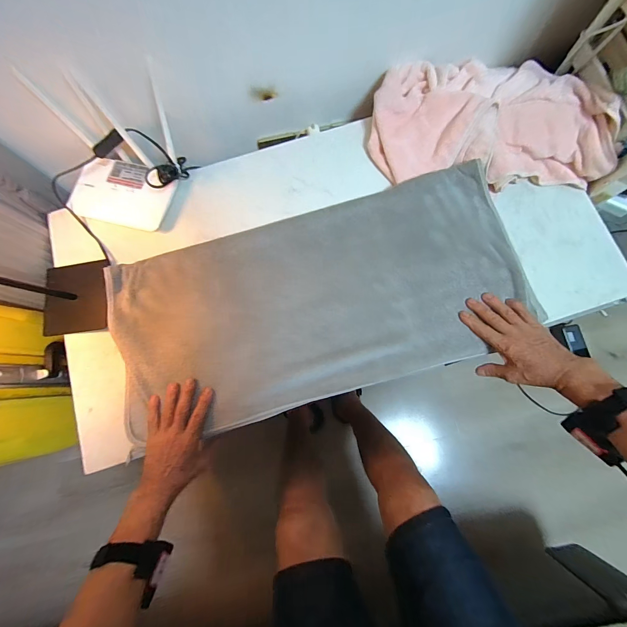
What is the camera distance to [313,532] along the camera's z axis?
1.567 ft

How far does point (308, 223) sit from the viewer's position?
1.795 feet

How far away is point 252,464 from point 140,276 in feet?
2.39

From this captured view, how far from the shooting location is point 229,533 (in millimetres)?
935

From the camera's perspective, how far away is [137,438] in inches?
19.14

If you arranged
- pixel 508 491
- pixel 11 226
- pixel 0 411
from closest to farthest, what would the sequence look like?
1. pixel 0 411
2. pixel 11 226
3. pixel 508 491

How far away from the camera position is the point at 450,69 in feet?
1.83

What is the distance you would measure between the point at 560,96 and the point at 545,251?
265 millimetres

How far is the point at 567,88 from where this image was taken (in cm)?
52.3

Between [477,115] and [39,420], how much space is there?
3.132 ft

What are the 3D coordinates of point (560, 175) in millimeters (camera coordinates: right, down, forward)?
(466, -260, 561)

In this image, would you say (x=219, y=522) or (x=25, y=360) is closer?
(x=25, y=360)

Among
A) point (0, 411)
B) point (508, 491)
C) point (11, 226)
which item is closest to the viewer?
point (0, 411)

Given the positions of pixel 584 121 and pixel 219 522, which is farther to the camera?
pixel 219 522

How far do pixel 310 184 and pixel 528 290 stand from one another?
445mm

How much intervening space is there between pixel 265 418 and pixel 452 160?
573mm

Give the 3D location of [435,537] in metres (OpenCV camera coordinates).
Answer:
(0.192, 0.353, 0.469)

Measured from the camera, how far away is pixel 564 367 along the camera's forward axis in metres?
0.43

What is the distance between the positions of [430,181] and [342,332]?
1.057 ft

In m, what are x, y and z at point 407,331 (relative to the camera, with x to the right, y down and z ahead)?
(0.163, 0.032, 0.513)

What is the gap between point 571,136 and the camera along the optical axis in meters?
0.53

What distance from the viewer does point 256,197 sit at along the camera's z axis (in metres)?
0.60

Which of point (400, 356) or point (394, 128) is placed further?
point (394, 128)
